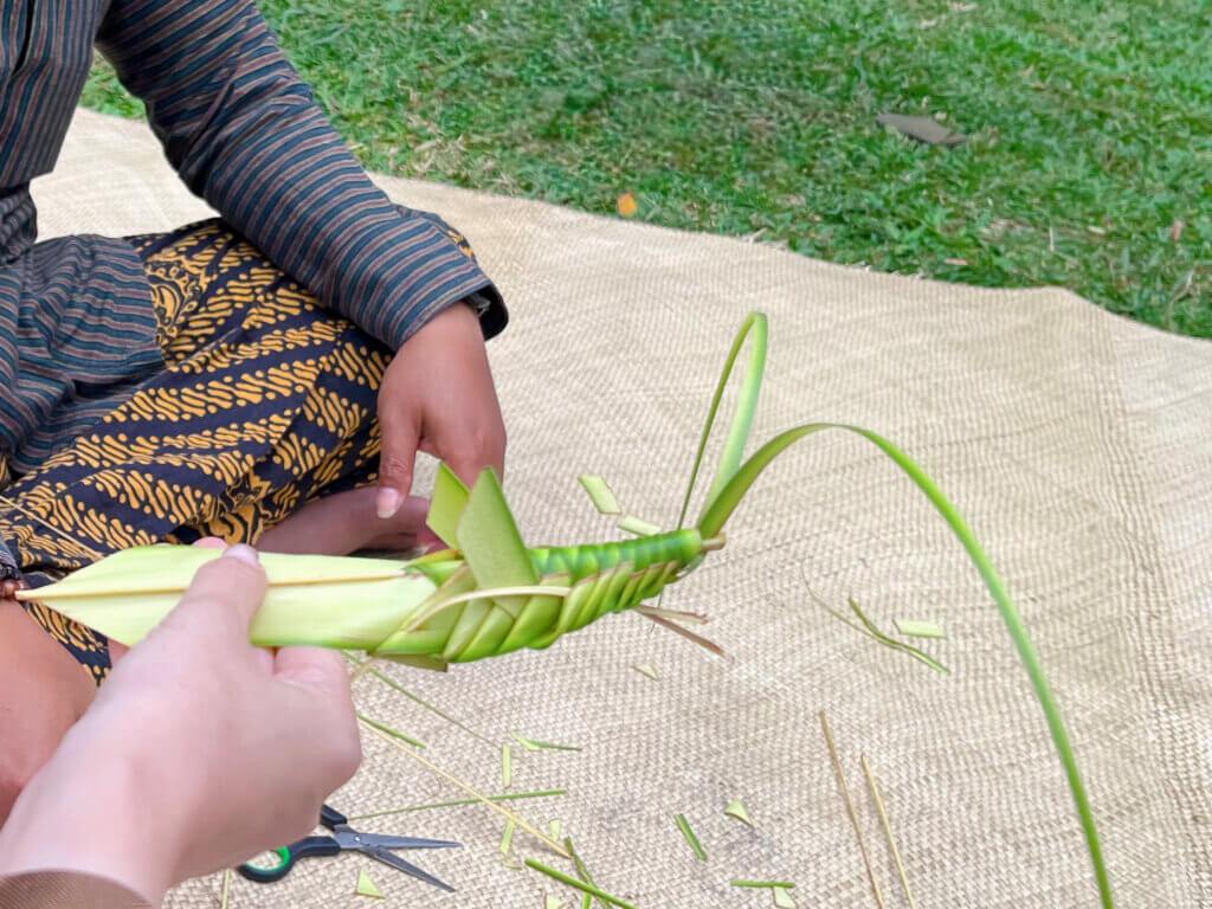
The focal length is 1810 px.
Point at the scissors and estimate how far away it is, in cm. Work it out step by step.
Pixel: (346, 844)
Edges: (239, 868), (462, 844)
Apparent size = sqrt((462 - 239)^2 + (868 - 844)^2) = 224 px
Actual size: about 14.5 cm
Depth = focal length * actual size / apparent size = 1810 * 14.5 / 224 = 117.2 cm
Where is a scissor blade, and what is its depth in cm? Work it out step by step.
Pixel: (407, 843)
Edges: (361, 839), (461, 846)
Apparent size = sqrt((461 - 361)^2 + (846 - 839)^2) = 100 px
Actual size: about 6.5 cm
Depth = focal length * actual size / apparent size = 1810 * 6.5 / 100 = 117.7 cm
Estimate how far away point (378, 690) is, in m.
1.314
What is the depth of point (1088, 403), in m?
1.747
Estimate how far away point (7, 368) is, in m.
1.219
